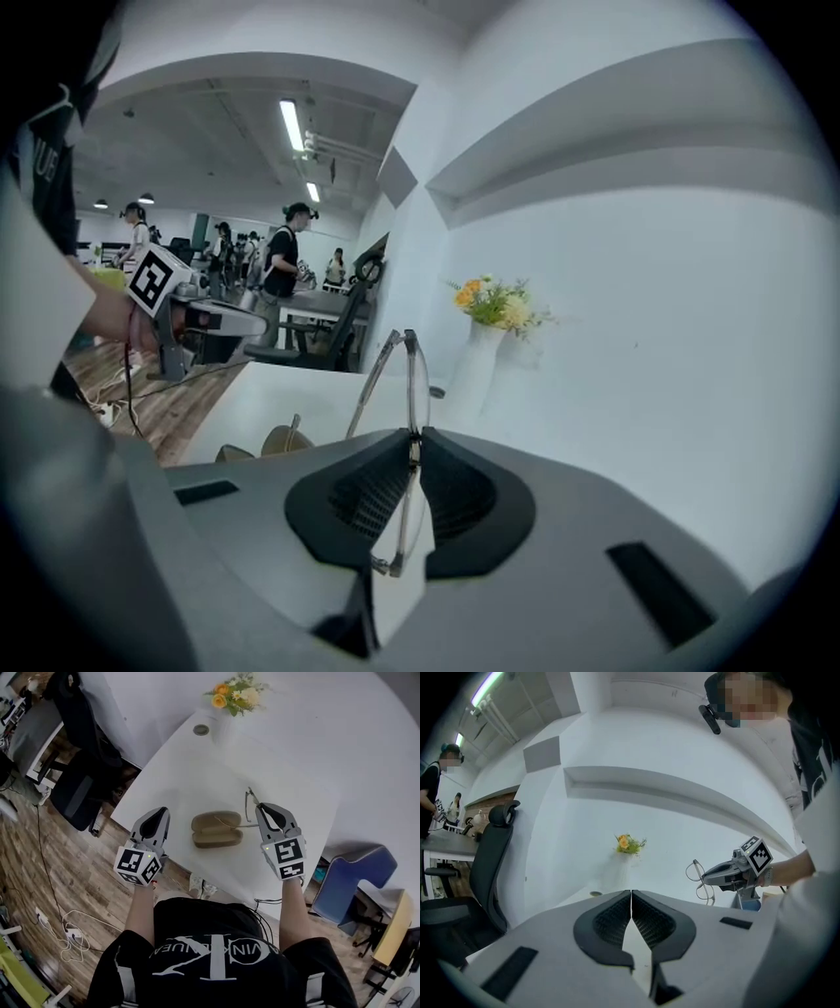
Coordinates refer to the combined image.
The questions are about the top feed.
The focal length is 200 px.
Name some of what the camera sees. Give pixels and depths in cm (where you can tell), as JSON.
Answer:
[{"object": "glasses", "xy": [420, 380]}, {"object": "case", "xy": [270, 444], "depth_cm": 20.3}]

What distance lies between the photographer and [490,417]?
47.9 centimetres

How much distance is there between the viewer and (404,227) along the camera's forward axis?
80.4cm

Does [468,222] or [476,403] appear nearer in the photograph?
[476,403]

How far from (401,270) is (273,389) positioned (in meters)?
0.653

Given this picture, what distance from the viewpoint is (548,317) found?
1.254 feet

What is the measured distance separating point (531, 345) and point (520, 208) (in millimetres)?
384

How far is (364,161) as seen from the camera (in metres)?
2.612

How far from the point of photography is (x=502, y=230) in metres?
0.530

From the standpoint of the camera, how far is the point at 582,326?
12.25 inches

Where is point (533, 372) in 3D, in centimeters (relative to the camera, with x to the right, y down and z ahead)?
(25.3, 9.1, 39.5)

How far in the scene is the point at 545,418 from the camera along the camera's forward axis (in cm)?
34.6

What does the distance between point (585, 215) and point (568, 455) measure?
483 millimetres

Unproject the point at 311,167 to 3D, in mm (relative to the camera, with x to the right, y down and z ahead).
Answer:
(-1979, -3047, 2804)

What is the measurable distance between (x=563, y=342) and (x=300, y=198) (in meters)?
5.507

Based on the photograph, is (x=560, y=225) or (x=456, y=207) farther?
(x=456, y=207)

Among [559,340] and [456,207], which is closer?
[559,340]

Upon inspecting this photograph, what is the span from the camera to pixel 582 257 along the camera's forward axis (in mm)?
318
